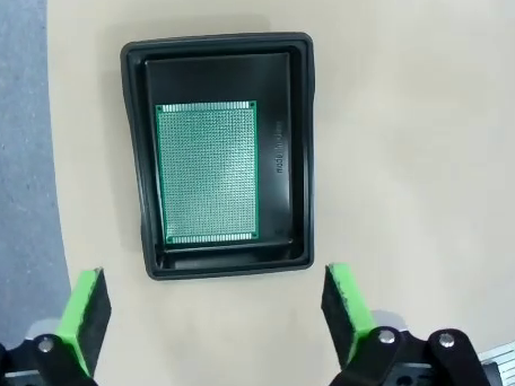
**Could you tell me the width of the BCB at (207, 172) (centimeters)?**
Probably around 8.2 cm.

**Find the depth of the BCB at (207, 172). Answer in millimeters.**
Somewhere near 328 mm.

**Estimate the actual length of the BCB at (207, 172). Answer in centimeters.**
Roughly 11.8 cm.

